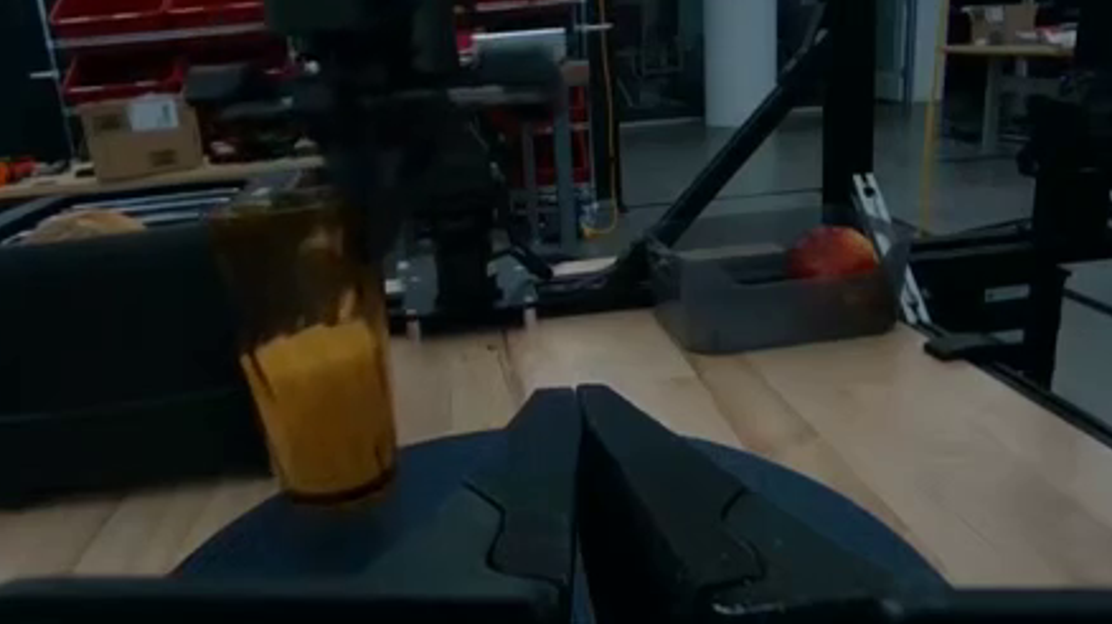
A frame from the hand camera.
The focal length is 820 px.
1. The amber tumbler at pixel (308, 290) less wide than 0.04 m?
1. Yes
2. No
2
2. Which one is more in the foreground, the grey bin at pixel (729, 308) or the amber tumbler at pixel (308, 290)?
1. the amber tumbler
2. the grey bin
1
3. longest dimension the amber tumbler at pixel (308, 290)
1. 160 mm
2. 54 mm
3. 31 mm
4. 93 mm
1
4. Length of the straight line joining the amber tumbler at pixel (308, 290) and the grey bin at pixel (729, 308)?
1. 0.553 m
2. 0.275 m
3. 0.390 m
3
